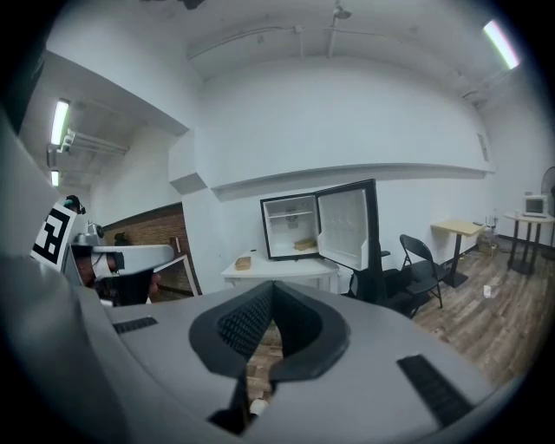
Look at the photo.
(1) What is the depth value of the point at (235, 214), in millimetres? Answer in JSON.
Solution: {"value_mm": 1427}
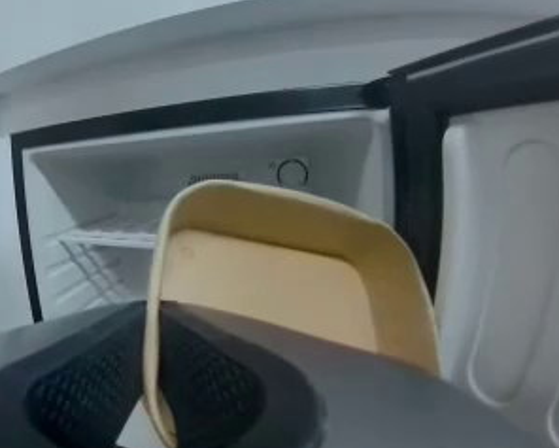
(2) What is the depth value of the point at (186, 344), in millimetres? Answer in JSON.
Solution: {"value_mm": 98}
